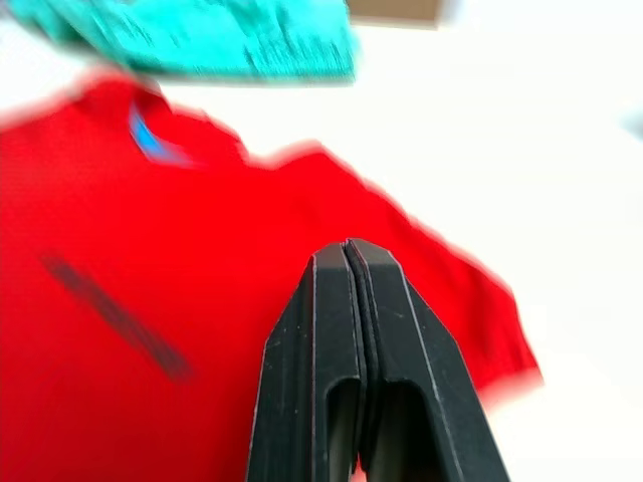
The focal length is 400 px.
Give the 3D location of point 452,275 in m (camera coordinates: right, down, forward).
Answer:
(0.050, 0.014, 0.150)

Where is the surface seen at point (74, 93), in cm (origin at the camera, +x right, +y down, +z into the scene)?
(-15.2, -8.9, 23.9)

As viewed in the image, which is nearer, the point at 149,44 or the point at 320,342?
the point at 320,342

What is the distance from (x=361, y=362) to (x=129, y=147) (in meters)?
0.208

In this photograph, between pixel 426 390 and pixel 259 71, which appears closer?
pixel 426 390

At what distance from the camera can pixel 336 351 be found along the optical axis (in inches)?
2.33

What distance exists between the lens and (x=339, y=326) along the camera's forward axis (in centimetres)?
6.3

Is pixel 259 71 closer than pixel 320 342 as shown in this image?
No

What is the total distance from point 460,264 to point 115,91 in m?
0.225

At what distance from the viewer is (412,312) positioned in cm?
6.6

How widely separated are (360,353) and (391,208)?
13.6cm

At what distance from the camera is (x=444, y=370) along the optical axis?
0.058 m

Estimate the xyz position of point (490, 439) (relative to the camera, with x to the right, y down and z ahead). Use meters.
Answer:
(0.023, 0.027, 0.052)

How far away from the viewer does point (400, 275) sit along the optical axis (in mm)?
73

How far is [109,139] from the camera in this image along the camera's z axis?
0.220m

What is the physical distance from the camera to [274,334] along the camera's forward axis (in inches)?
2.67

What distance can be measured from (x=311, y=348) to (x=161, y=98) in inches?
9.71

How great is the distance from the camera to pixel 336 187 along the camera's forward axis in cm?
20.1

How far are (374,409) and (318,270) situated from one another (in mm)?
26

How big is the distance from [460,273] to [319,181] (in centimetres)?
8.8

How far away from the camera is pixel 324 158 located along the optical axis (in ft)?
0.724
